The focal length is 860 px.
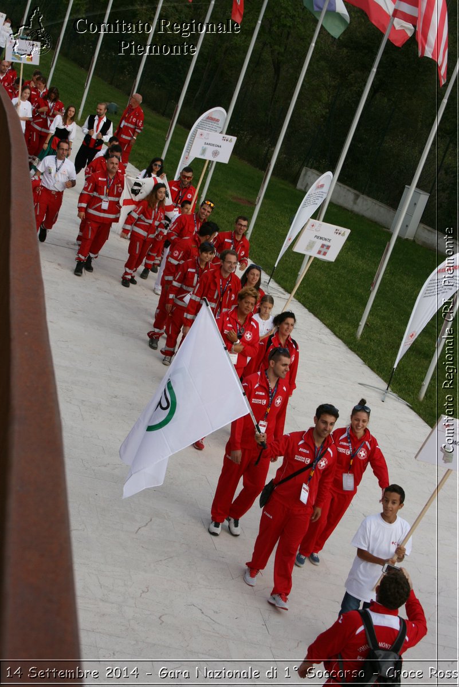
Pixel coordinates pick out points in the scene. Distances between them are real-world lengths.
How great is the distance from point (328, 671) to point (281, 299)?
14.2 m

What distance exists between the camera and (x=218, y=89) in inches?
2050

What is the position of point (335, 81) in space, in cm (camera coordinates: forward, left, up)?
(4466, -553, 1367)

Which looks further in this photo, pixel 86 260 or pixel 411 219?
pixel 411 219

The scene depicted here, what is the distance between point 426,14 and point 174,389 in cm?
1198

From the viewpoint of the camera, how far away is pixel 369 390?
15.5 meters

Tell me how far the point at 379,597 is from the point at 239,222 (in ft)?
31.0

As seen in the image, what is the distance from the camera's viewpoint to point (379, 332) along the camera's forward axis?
20.5m

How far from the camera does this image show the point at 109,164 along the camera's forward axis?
14000 millimetres

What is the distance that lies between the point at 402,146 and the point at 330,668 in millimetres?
38226

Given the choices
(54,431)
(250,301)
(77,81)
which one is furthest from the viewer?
(77,81)

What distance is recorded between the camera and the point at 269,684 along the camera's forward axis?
6.51 meters

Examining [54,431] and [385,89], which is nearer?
[54,431]

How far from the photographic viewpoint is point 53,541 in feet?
5.62

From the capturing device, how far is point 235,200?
104ft

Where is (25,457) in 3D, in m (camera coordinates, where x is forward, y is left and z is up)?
(1.92, 0.46, -0.26)

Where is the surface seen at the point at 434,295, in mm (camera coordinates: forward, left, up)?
(13766, -3289, 779)

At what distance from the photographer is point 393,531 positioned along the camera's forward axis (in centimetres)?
736

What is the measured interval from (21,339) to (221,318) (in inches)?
294

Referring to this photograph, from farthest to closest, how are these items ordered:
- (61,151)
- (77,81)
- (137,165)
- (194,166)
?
(77,81), (194,166), (137,165), (61,151)

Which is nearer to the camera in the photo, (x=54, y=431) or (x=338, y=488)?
(x=54, y=431)

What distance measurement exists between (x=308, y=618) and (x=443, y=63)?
40.8 ft

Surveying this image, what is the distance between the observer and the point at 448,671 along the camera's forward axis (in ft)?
25.7
